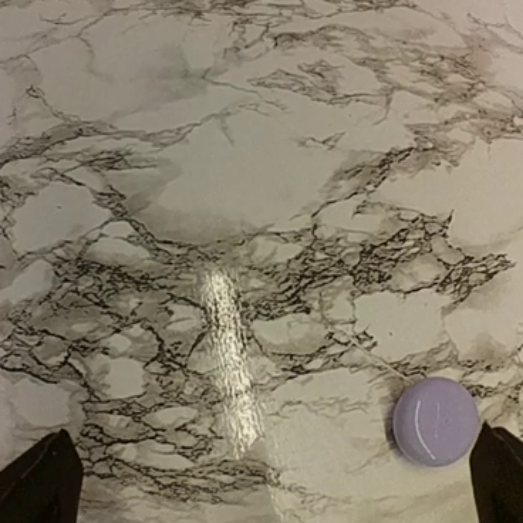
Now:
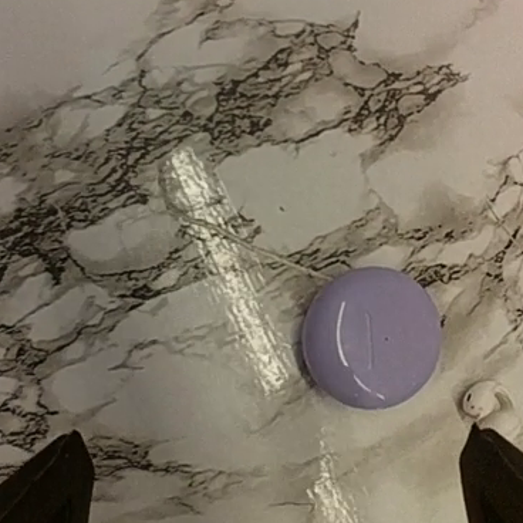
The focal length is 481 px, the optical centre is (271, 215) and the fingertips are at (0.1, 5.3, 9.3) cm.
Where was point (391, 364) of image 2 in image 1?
[448, 438]
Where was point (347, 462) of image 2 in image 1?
[404, 504]
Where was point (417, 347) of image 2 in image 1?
[464, 431]
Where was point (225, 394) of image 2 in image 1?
[337, 444]
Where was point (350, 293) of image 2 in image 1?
[427, 390]
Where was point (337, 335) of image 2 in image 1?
[416, 415]
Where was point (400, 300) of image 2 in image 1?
[457, 400]
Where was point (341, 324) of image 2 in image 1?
[419, 409]
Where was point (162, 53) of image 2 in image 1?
[328, 215]
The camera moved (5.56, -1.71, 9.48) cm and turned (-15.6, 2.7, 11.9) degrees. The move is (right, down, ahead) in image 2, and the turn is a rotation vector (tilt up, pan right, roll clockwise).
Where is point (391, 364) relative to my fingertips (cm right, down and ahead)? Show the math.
Match in image 1: (448, 438)
Lens distortion: too large to triangulate
Depth by eye ≈ 14.9 cm
Right of the camera ≈ 3.9 cm
Down from the camera ≈ 4.9 cm
Offset = (right, down, depth) - fingertips = (3.9, 4.9, 14.9) - (0.1, 5.3, 9.3) = (3.8, -0.4, 5.6) cm
Between the fingers? no
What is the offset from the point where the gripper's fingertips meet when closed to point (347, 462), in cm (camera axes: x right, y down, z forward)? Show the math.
Match in image 1: (404, 504)
Lens distortion: too large to triangulate
Depth by eye ≈ 15.8 cm
Right of the camera ≈ 2.8 cm
Down from the camera ≈ 9.0 cm
Offset = (right, down, depth) - fingertips = (2.8, 9.0, 15.8) - (0.1, 5.3, 9.3) = (2.7, 3.7, 6.5) cm
Between the fingers? no
